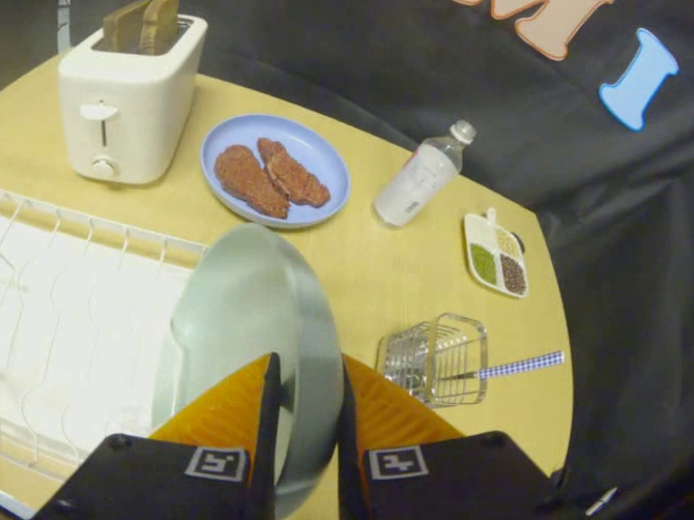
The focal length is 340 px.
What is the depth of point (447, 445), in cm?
6.4
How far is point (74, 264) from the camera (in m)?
0.277
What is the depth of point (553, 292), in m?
0.579
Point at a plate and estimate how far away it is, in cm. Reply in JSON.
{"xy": [241, 128], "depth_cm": 48.1}
